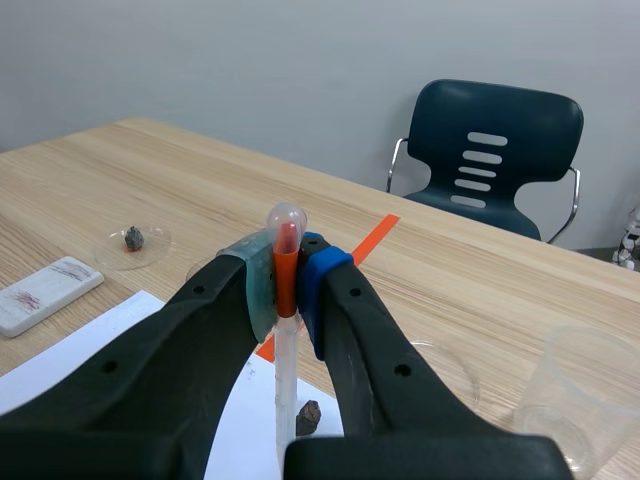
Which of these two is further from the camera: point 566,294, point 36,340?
point 566,294
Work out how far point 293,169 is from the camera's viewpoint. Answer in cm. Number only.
71.4
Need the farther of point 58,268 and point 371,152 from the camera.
point 371,152
